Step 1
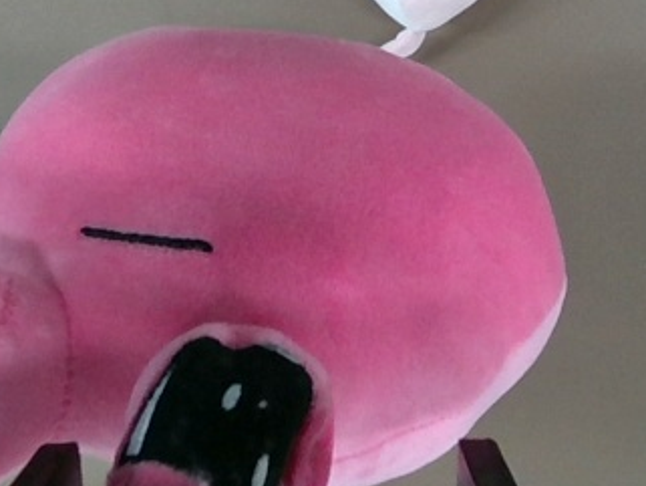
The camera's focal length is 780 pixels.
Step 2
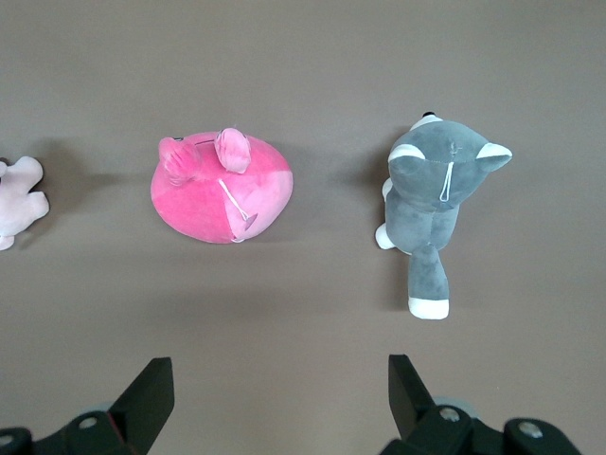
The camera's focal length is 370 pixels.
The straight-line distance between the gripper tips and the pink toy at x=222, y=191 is 298 mm.
